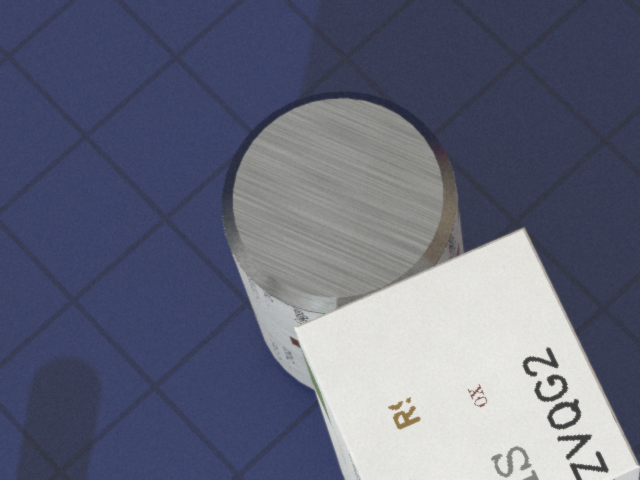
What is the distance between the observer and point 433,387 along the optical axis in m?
0.715

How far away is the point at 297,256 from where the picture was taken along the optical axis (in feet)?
2.628

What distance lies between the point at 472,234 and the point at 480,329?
0.198m

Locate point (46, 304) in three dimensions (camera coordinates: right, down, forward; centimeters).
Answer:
(-9.7, 2.3, 92.0)

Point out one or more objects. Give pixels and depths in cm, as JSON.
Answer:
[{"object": "can", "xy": [335, 210], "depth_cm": 80.5}]

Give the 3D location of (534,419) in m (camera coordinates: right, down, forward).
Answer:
(0.059, 0.049, 0.709)

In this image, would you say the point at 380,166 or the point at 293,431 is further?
the point at 293,431

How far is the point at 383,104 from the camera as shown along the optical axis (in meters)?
0.816

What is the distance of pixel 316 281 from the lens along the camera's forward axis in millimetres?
798

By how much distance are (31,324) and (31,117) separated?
79 millimetres

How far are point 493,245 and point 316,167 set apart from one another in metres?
0.100

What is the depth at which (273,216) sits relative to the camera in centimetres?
80.6

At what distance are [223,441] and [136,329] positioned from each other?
5.2cm

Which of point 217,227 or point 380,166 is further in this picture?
point 217,227

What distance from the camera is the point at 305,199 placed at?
2.647 feet

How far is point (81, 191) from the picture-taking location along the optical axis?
0.933m

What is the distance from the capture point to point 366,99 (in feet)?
2.680

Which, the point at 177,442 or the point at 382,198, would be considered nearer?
the point at 382,198
